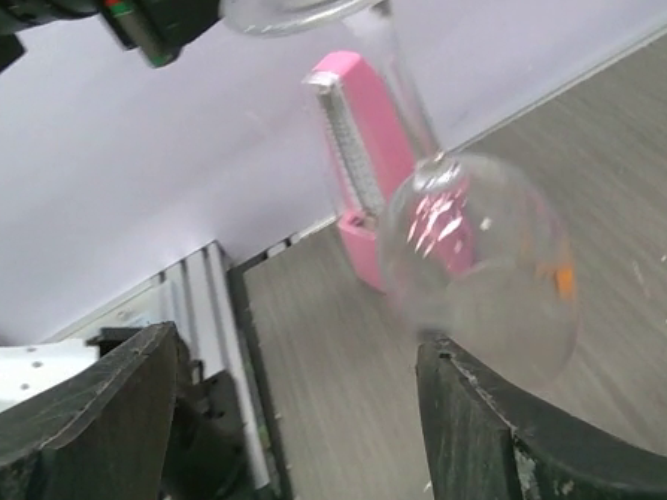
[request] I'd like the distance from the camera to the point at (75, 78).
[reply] I'd say 61.0 cm.
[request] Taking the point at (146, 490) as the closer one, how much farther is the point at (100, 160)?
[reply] Approximately 54.0 cm.
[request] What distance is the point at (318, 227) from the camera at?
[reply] About 71.0 cm from the camera.
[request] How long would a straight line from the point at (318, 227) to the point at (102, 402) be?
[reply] Close to 61.5 cm.
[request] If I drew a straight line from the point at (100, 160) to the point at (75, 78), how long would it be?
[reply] Just about 8.8 cm.
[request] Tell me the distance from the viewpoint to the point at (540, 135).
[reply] Estimated at 63.2 cm.
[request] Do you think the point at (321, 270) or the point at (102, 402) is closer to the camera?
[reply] The point at (102, 402) is in front.
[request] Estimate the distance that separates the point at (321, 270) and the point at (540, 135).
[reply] About 24.8 cm apart.
